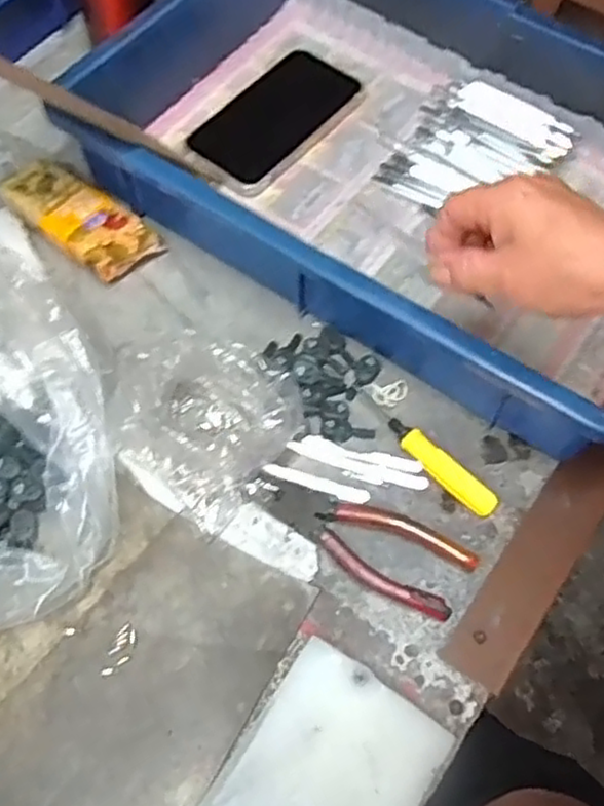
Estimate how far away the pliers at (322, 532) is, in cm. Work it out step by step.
Opposite edges: (269, 474), (459, 568)
Actual size parallel to the image plane: about 12.7 cm
Apparent size = sqrt((459 - 269)^2 + (568 - 474)^2) = 212 px
Focal length: about 730 px
Distance from the camera = focal length * actual size / apparent size = 730 * 12.7 / 212 = 43.7 cm
